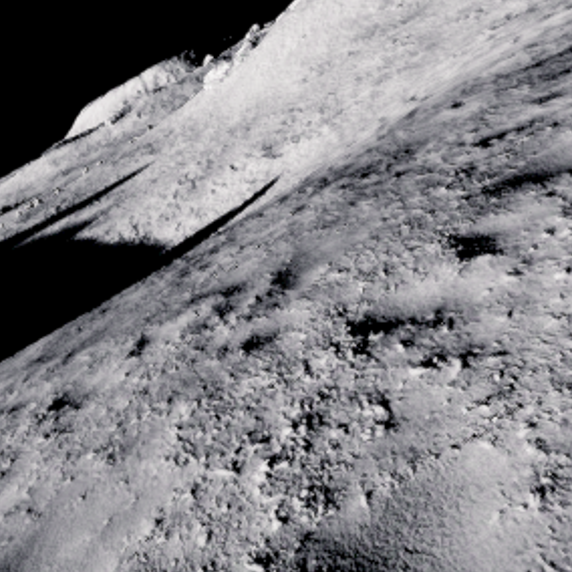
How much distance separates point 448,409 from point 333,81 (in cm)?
5227

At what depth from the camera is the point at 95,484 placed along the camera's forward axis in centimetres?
471

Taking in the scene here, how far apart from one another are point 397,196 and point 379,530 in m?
5.29

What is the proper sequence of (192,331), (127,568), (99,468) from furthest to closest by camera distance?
(192,331) → (99,468) → (127,568)

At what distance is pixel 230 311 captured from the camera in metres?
6.78

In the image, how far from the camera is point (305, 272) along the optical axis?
657 cm

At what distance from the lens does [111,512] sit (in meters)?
4.21

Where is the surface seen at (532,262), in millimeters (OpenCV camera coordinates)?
(1608, -155, 4181)

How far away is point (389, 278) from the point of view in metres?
5.22

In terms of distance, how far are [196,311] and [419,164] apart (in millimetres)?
3618

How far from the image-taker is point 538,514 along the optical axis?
8.03ft

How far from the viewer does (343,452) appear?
3.46 m

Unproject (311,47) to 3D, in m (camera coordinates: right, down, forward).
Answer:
(2.80, -26.71, 71.16)

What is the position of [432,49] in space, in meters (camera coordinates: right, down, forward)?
(8.77, -14.26, 38.24)

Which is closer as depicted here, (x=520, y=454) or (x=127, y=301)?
(x=520, y=454)

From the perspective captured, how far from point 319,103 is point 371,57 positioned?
6.04 meters

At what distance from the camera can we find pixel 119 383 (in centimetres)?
653

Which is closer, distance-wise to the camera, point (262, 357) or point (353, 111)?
point (262, 357)

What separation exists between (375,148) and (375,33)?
52.6 metres

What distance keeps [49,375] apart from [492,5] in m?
36.9

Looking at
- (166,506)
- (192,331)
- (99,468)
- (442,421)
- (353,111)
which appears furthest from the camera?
(353,111)

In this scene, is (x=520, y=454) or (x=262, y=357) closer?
(x=520, y=454)

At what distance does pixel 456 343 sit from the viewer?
381 centimetres
